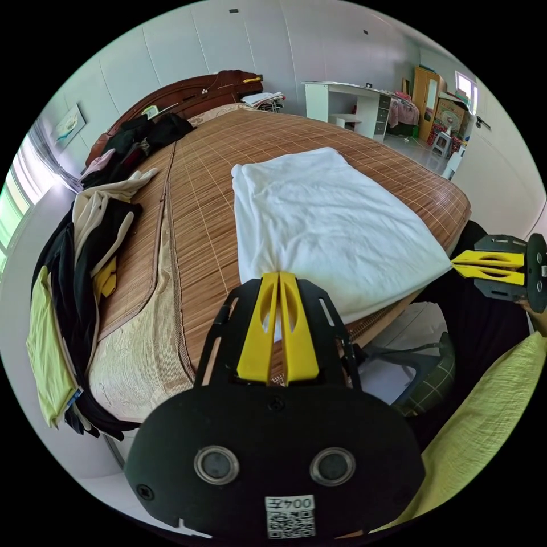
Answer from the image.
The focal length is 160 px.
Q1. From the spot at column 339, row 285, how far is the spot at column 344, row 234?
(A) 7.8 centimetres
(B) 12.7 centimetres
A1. (A)

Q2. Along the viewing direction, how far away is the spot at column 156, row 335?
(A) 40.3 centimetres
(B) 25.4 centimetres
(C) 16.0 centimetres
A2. (C)

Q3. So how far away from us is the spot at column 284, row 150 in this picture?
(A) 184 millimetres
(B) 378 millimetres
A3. (B)

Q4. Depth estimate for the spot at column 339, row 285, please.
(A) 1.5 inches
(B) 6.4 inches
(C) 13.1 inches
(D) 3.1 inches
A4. (B)

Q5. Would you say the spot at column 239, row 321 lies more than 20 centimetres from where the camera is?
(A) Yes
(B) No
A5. (B)

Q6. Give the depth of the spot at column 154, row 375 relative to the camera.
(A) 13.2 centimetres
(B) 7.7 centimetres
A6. (A)

